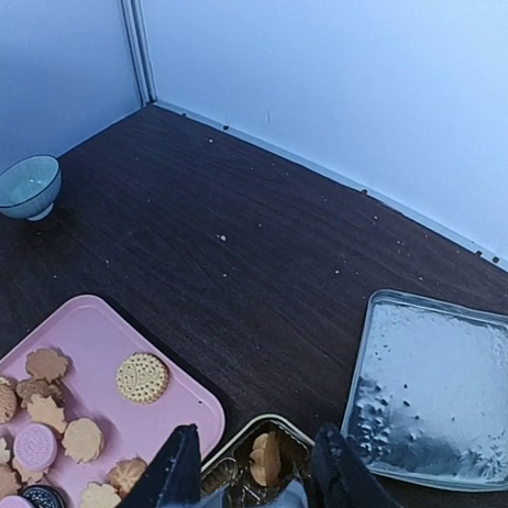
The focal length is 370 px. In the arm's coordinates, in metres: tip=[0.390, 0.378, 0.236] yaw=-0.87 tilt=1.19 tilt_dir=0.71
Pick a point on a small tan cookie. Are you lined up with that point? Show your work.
Small tan cookie: at (142, 375)
Going straight down, the gripper lands at: (263, 501)
Gap right in the image ~ -0.106 m
Gap up in the image ~ 0.108 m
Image right, in the arm's axes = (cos(yaw), sin(yaw)) = (cos(-0.87), sin(-0.87)) = (0.645, -0.764)
Image up, in the arm's axes = (-sin(yaw), cos(yaw)) = (0.764, 0.645)
Move = gap right * image right + gap up * image up = -0.106 * (0.645, -0.764) + 0.108 * (0.764, 0.645) = (0.014, 0.151) m
New position = tip + move = (0.390, 0.378) + (0.014, 0.151) = (0.404, 0.529) m
Length of the move = sqrt(0.014**2 + 0.151**2) = 0.152 m
Lined up (within 0.02 m)? 0.152 >= 0.02, so no
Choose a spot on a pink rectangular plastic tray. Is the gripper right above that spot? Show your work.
Pink rectangular plastic tray: at (86, 329)
Going straight down, the gripper lands at: (263, 501)
Gap right in the image ~ -0.178 m
Gap up in the image ~ 0.159 m
Image right, in the arm's axes = (cos(yaw), sin(yaw)) = (cos(-0.87), sin(-0.87)) = (0.645, -0.764)
Image up, in the arm's axes = (-sin(yaw), cos(yaw)) = (0.764, 0.645)
Move = gap right * image right + gap up * image up = -0.178 * (0.645, -0.764) + 0.159 * (0.764, 0.645) = (0.007, 0.239) m
New position = tip + move = (0.390, 0.378) + (0.007, 0.239) = (0.397, 0.617) m
Length of the move = sqrt(0.007**2 + 0.239**2) = 0.239 m
Lined up (within 0.02 m)? 0.239 >= 0.02, so no
